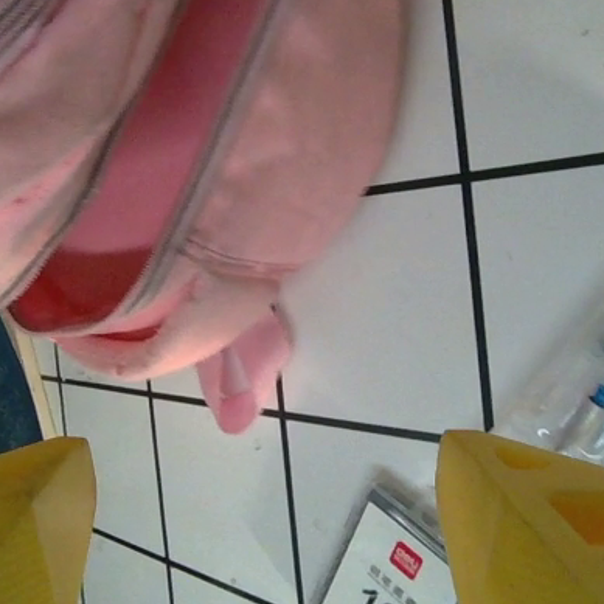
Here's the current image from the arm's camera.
**If the gripper were to line up with the bag at (109,95), would it shift left or right?**
Left, as far as I can tell.

**In the wrist cam, what up/down offset separates the end effector's pointing axis from the bag at (109,95) in mm?**
You need 28 mm up.

**How far is the bag at (109,95) in front of your fingers, counting only the direction they point in mm?**
The bag at (109,95) is 120 mm ahead.

